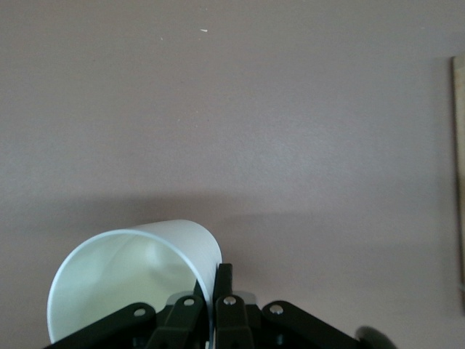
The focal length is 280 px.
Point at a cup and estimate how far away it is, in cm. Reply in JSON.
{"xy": [146, 263], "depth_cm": 20.8}
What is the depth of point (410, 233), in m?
0.251
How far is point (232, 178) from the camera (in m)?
0.251
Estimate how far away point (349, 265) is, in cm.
25.0
